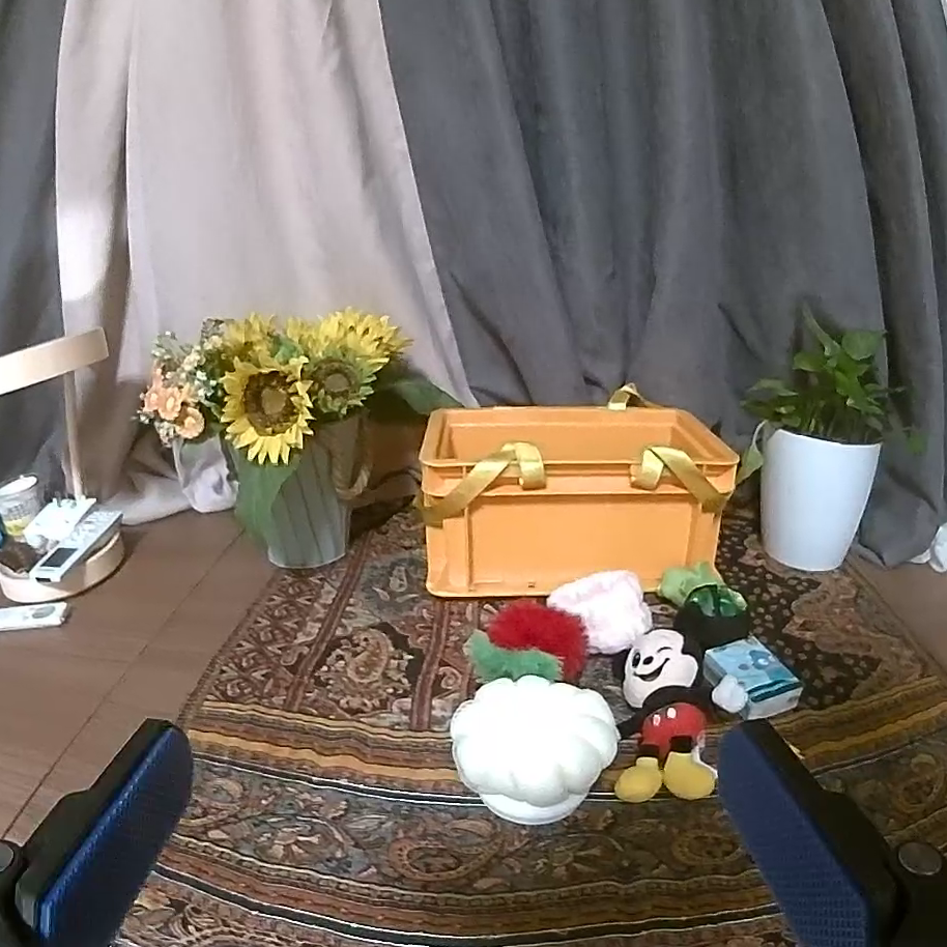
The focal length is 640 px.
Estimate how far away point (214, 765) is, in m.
0.419
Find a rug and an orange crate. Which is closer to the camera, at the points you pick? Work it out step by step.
Rug: at (360, 834), depth ≈ 36.8 cm
Orange crate: at (572, 503), depth ≈ 57.4 cm
Comparison: 36.8 < 57.4
Closer to the camera: rug
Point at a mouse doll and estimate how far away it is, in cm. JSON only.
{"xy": [660, 699], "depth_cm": 41.9}
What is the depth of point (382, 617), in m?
0.597
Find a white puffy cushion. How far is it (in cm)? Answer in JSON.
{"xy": [533, 751], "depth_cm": 35.4}
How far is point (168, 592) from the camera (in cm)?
65.3
